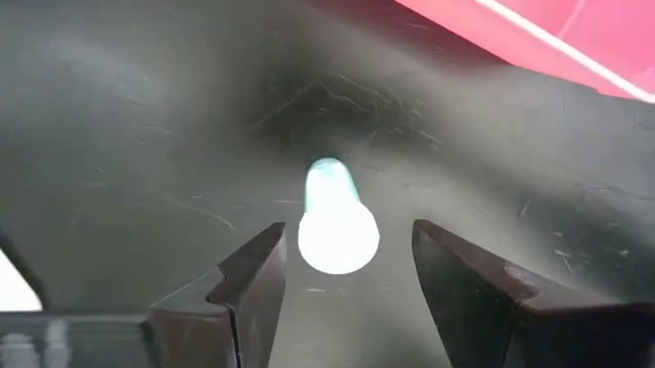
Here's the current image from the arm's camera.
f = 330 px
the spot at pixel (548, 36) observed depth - 8.9 centimetres
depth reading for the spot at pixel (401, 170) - 17.1 centimetres
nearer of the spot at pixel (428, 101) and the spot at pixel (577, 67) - the spot at pixel (577, 67)
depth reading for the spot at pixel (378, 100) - 15.9 centimetres
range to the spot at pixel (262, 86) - 15.6 centimetres
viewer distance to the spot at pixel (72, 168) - 17.0 centimetres
